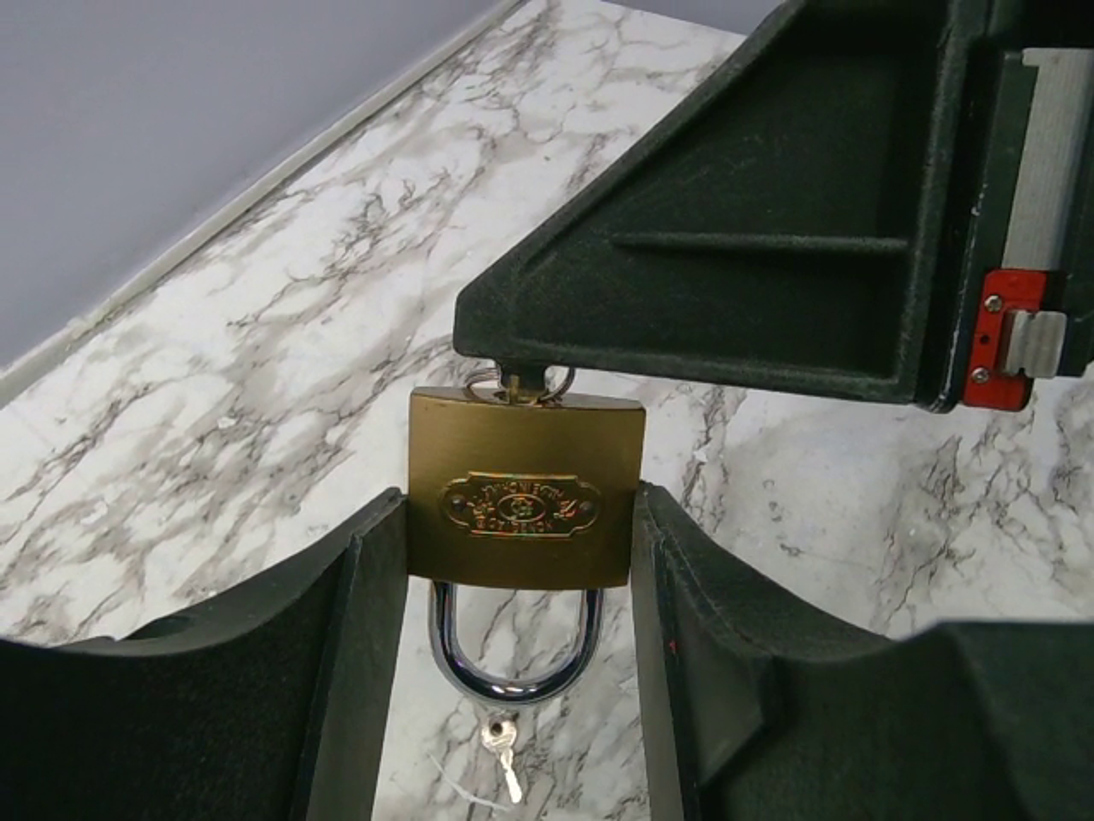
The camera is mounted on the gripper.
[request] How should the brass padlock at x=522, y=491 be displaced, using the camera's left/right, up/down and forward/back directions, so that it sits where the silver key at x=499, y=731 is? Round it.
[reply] Left: 2 centimeters, then down: 12 centimeters, then forward: 16 centimeters.
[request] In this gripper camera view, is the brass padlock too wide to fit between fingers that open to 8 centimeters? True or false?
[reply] False.
